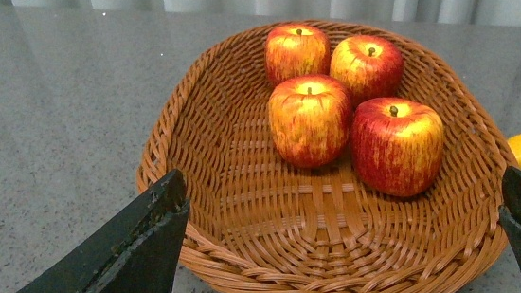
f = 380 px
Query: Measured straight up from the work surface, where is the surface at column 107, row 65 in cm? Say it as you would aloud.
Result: zero centimetres
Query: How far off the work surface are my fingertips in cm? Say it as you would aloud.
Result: fifteen centimetres
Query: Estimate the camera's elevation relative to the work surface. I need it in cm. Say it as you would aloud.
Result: twenty-two centimetres
